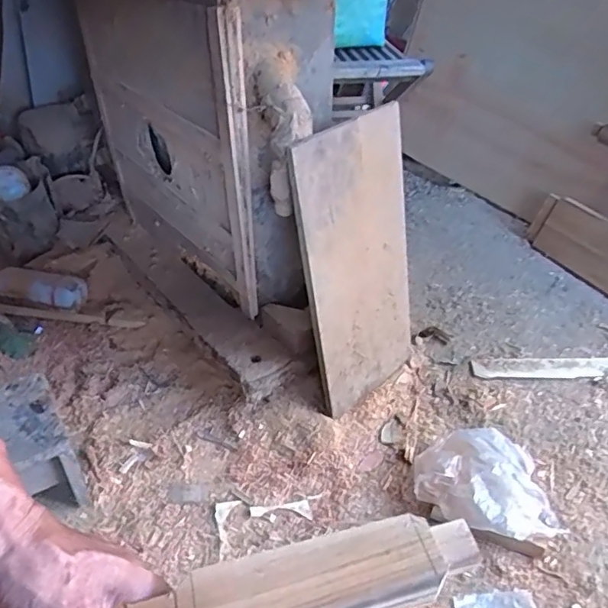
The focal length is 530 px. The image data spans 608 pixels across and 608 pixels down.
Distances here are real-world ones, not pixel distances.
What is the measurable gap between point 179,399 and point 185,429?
7.8 cm

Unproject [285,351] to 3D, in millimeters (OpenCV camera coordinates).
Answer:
(-38, 96, 1067)

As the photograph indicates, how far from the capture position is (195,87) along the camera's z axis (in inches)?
33.11

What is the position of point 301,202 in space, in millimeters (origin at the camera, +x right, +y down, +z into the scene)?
(-4, -160, 836)

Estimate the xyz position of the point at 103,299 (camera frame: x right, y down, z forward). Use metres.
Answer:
(-0.497, -0.010, 1.316)

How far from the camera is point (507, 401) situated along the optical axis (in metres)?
1.109

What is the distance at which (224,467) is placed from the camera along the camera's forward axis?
98.4 centimetres

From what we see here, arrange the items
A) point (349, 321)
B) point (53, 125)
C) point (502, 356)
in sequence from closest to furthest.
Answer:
point (349, 321) → point (502, 356) → point (53, 125)

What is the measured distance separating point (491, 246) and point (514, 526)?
3.052 ft

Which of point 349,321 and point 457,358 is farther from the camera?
point 457,358

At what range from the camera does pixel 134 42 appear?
95.7cm

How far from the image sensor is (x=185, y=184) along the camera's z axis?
1.014 metres

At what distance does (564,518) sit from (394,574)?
730mm

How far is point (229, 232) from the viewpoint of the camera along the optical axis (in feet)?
3.043

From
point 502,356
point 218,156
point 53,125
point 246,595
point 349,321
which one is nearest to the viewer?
point 246,595

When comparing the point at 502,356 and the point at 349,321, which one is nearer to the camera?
the point at 349,321

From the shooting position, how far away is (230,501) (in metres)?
0.913

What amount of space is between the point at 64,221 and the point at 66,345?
369 mm

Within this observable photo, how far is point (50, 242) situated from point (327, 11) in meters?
0.941

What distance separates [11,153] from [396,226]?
1117 millimetres

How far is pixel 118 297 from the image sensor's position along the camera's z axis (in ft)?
4.277

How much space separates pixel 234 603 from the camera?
1.070ft

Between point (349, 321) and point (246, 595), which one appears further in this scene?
point (349, 321)
